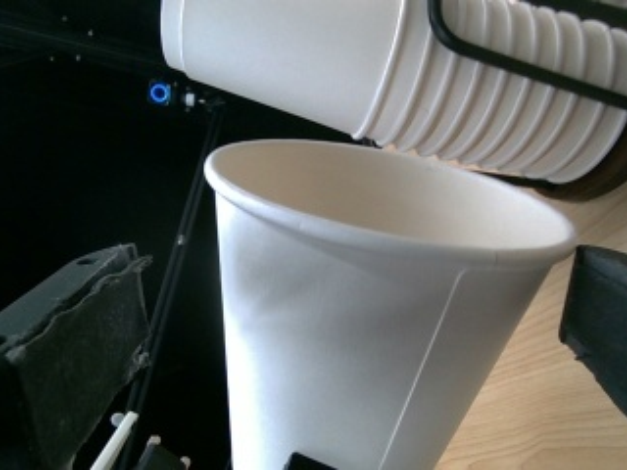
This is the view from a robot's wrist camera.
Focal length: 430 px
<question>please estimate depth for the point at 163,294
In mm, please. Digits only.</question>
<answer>1170</answer>
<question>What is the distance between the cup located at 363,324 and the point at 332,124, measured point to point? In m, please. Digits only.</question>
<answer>0.172</answer>
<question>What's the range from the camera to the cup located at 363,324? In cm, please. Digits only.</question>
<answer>8.0</answer>
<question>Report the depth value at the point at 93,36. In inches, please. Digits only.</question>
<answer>57.8</answer>
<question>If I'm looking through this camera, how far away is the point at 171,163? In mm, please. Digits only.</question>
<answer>1424</answer>
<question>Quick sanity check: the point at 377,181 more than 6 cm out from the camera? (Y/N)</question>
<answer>Y</answer>
